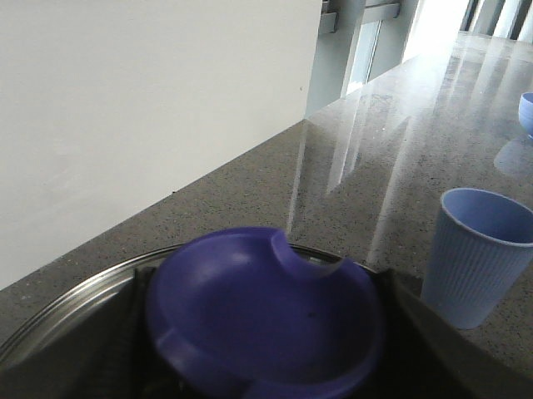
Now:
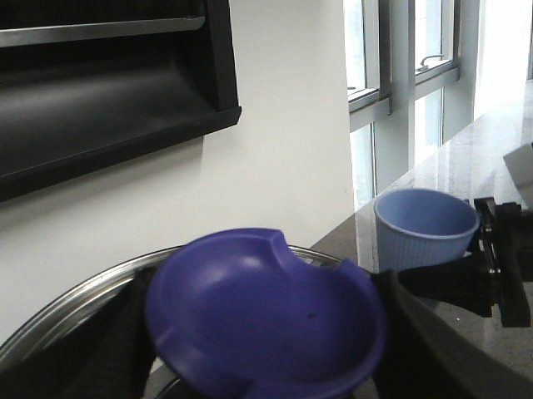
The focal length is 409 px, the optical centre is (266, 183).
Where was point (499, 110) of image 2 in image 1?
[439, 49]
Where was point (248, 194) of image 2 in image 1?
[194, 47]
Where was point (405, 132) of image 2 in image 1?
[346, 55]
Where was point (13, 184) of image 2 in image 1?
out of view
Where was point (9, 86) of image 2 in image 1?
out of view
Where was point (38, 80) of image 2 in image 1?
out of view
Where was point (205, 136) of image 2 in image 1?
out of view
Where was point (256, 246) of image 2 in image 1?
moved
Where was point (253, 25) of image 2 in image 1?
out of view
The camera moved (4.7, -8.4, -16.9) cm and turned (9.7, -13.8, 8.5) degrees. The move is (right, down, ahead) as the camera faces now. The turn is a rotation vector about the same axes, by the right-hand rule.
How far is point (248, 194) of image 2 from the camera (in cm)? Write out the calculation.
Match in image 1: (194, 47)
Lens distortion: small
Corrected for the turn = (194, 47) rotated by (-9.7, 13.8, -8.5) degrees = (281, 126)
Disparity in y = 126 - 194 = -68 px
Pixels from centre = 126 - 183 = -57 px
Depth = (focal length * move down - pixels from centre * move ahead) / disparity = (409 * (-8.4) - (-57) * (-16.9)) / (-68) = (-3435.6 - 963.3) / (-68) = -4398.9 / (-68) = 64.7 cm
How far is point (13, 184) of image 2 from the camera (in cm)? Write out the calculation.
Match in image 1: out of view, so can't triangulate
Depth by eye: about 33.4 cm
